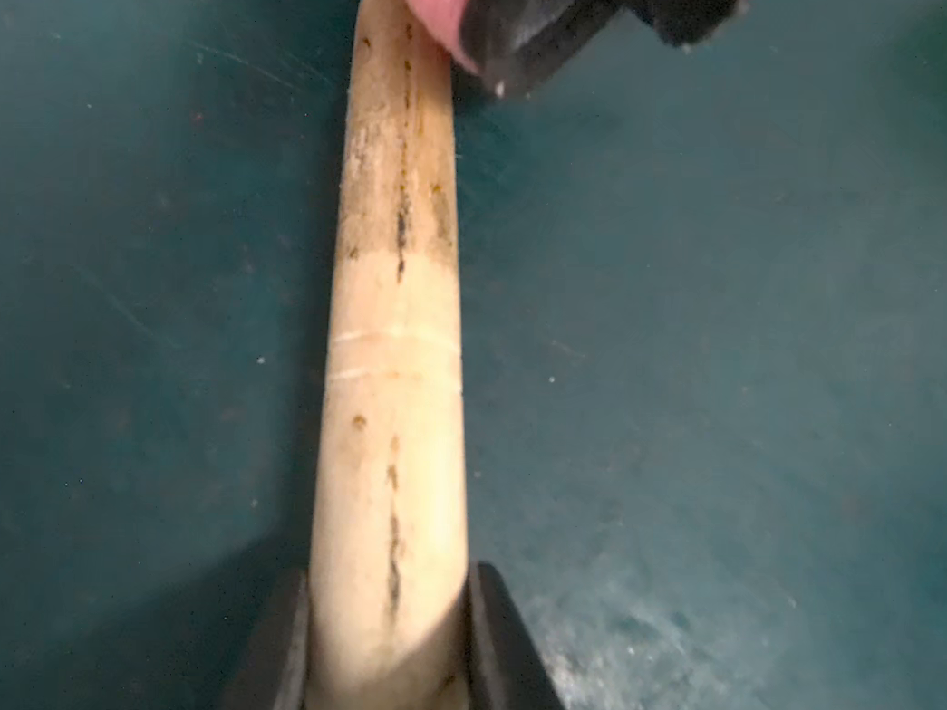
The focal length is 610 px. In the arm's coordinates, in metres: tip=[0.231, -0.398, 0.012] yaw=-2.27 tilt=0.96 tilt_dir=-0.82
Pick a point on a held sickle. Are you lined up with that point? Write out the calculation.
Held sickle: at (394, 402)
Going straight down, the gripper lands at: (384, 615)
Error right in the image ≈ -0.003 m
Error up in the image ≈ 0.025 m
Image right, in the arm's axes = (cos(yaw), sin(yaw)) = (cos(-2.27), sin(-2.27)) = (-0.644, -0.765)
Image up, in the arm's axes = (-sin(yaw), cos(yaw)) = (0.765, -0.644)
Move = error right × image right + error up × image up = -0.003 × (-0.644, -0.765) + 0.025 × (0.765, -0.644) = (0.021, -0.014) m
New position = tip + move = (0.231, -0.398) + (0.021, -0.014) = (0.252, -0.412) m
Distance to move = √(0.021² + (-0.014)²) = 0.025 m
Lined up (within 0.02 m)? 0.025 ≥ 0.02, so no
